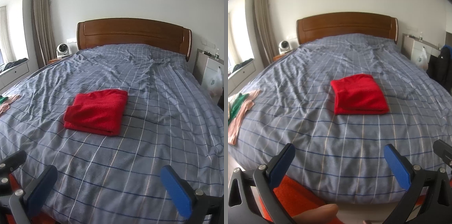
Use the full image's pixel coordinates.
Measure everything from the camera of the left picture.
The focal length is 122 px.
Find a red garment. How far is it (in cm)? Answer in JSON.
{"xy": [97, 111], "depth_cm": 36.3}
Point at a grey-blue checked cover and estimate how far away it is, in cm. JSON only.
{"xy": [166, 133], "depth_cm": 35.6}
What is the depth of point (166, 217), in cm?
18.6
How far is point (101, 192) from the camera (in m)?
0.241
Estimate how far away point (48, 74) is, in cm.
78.8
